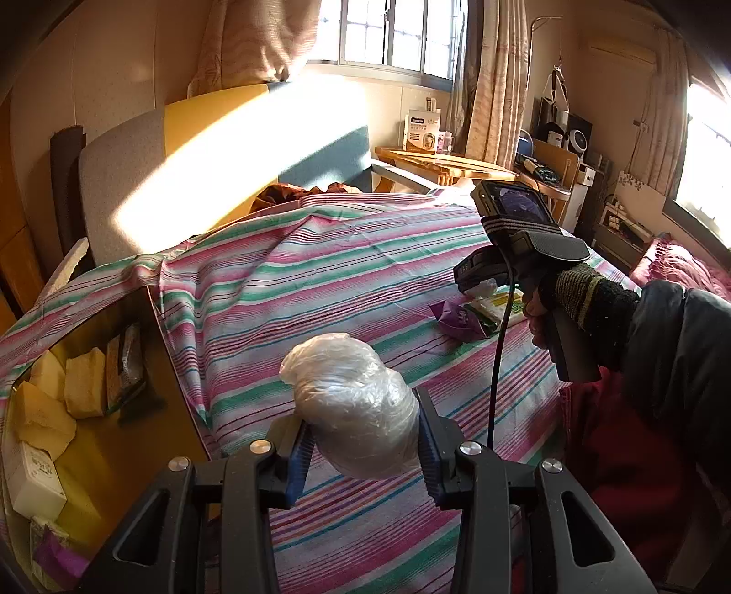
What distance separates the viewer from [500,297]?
323 millimetres

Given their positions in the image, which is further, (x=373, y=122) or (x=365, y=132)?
(x=373, y=122)

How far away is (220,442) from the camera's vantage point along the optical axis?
18.8 centimetres

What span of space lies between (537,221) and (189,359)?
0.374 meters

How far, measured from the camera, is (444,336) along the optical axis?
29.4 cm

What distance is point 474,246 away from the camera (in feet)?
1.547

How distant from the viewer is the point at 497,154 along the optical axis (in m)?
1.314

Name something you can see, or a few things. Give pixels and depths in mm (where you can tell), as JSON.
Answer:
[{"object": "striped bedsheet", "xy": [320, 274], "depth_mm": 370}, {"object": "white carton", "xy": [422, 130], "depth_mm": 1055}, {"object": "open brown box", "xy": [155, 381], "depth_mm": 222}, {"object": "red quilt", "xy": [676, 270]}, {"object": "purple packet", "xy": [457, 317], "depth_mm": 269}, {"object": "wooden side table", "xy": [439, 161], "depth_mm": 992}]

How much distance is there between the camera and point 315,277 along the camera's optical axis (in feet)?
1.198

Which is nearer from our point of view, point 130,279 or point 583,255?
point 583,255

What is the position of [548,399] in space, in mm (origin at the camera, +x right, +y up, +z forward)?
(184, -79, 227)

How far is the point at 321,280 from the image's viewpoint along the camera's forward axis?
0.360m

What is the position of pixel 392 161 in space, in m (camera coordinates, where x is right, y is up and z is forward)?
(0.135, 0.744, 1.166)

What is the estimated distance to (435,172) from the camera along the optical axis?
940 millimetres

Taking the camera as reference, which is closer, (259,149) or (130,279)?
(130,279)

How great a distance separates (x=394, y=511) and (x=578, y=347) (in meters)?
0.186

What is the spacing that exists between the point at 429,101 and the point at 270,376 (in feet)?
4.287

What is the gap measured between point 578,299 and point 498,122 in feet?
5.348
